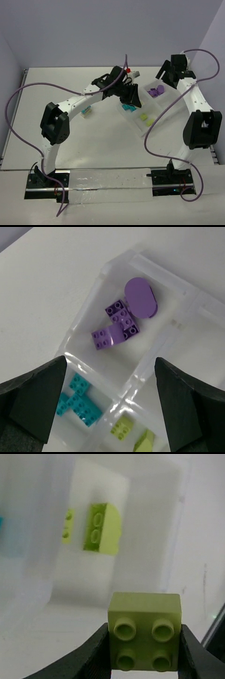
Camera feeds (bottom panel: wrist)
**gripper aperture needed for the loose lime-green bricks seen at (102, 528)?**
0.035 m wide.

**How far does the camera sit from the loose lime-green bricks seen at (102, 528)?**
Roughly 0.279 m from the viewpoint.

